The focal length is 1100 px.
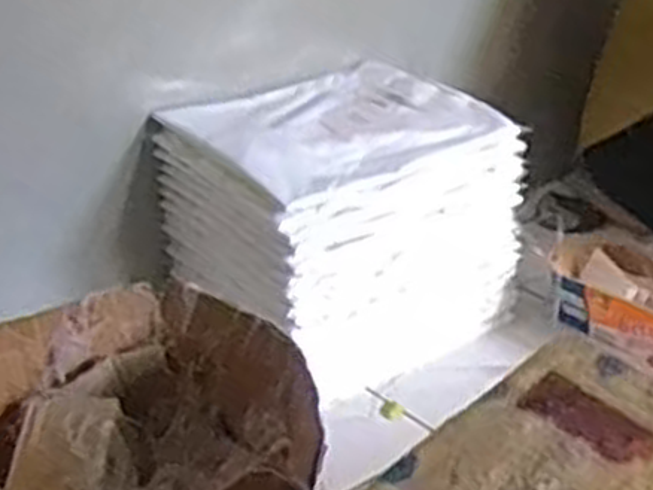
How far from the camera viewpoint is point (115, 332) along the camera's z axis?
864mm

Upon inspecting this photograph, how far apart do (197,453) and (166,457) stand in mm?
29

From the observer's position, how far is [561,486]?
551 millimetres

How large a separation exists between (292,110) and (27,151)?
32.1 centimetres

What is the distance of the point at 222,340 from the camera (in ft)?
2.80

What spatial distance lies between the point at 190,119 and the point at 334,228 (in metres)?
0.23

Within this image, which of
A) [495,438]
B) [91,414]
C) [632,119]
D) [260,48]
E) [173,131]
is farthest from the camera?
[632,119]

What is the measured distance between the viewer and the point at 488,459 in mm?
571

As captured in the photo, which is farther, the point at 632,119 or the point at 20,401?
the point at 632,119

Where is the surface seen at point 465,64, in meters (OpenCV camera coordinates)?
(0.201, -0.262, 1.615)

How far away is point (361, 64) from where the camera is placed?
1426 mm

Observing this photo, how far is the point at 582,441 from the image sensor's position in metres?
0.57

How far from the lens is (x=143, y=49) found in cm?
134.0

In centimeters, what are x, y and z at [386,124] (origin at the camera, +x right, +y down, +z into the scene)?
(6.7, -13.7, 125.1)

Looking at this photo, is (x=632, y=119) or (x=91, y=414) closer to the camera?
(x=91, y=414)

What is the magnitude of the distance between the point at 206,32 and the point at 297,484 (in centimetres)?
81.3

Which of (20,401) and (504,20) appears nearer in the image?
(20,401)

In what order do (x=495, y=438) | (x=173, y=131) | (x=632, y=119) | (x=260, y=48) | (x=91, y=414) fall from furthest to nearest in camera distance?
(x=632, y=119) > (x=260, y=48) > (x=173, y=131) > (x=91, y=414) > (x=495, y=438)

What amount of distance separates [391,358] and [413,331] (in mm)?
41

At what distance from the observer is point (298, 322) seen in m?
1.15

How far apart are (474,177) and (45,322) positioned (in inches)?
22.96

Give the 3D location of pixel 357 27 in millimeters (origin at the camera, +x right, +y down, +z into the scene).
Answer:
(39, -289, 1463)

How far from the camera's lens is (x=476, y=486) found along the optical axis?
557mm
